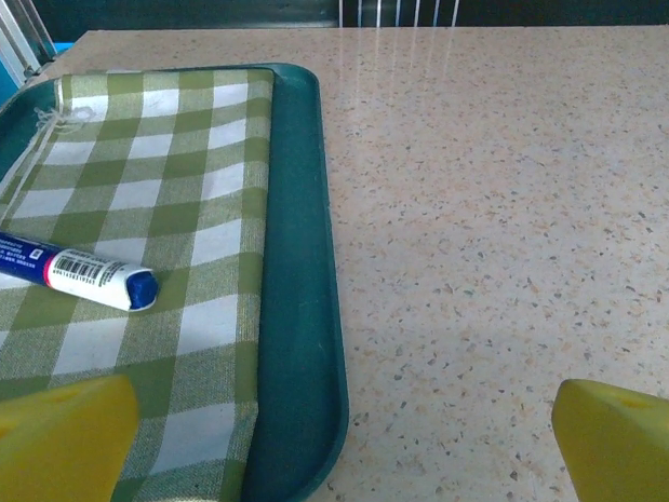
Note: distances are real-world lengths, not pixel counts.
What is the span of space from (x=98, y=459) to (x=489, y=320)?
0.515 ft

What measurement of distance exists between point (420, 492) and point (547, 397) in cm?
6.3

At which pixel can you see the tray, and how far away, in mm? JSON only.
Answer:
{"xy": [300, 314], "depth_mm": 186}

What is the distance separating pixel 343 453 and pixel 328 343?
43 mm

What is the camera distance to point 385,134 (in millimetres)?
286

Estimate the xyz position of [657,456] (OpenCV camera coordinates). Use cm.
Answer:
(5.0, 3.1, 6.4)

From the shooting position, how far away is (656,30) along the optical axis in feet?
1.279

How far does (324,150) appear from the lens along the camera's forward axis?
0.853ft

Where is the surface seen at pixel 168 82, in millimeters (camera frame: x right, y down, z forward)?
(-123, -125, 309)

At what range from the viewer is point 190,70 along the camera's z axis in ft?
1.039

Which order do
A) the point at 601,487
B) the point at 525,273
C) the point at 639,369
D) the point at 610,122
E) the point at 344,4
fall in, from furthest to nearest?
1. the point at 344,4
2. the point at 610,122
3. the point at 525,273
4. the point at 639,369
5. the point at 601,487

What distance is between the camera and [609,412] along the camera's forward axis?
7.5 cm

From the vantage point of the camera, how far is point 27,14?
408 mm

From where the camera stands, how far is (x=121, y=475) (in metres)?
0.137

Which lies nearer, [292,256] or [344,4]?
[292,256]

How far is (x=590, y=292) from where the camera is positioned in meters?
0.197

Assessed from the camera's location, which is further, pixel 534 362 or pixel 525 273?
pixel 525 273

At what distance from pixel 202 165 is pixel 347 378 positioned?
0.514 feet
